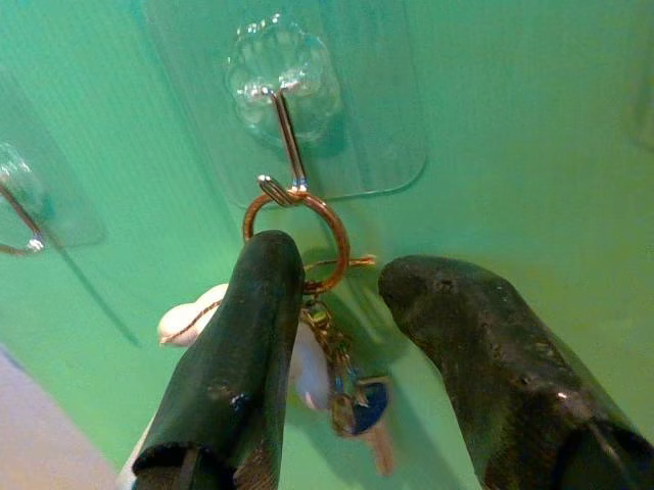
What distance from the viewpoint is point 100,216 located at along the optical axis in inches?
5.02

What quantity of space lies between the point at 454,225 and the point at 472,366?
40 millimetres

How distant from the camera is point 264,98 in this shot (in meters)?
0.094

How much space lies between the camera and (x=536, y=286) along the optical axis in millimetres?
103

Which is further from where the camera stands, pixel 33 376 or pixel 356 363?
pixel 33 376

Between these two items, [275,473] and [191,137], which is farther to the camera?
[191,137]

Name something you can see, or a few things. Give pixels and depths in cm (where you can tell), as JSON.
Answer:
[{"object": "keys", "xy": [330, 355], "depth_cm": 11.7}, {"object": "clear adhesive hook", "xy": [284, 134]}]

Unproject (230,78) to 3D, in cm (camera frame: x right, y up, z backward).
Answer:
(-2.2, 3.7, -9.4)

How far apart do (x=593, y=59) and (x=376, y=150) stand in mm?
44

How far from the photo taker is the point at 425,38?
8.0cm

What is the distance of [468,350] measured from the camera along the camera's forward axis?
0.070 meters

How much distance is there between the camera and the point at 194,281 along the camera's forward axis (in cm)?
13.2

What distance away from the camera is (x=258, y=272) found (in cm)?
8.0

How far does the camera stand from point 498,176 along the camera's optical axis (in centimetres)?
9.1

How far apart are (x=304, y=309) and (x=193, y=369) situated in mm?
56

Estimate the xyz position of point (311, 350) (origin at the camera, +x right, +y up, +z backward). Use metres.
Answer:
(-0.004, -0.030, -0.113)

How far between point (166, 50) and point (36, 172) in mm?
63

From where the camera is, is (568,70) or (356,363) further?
(356,363)
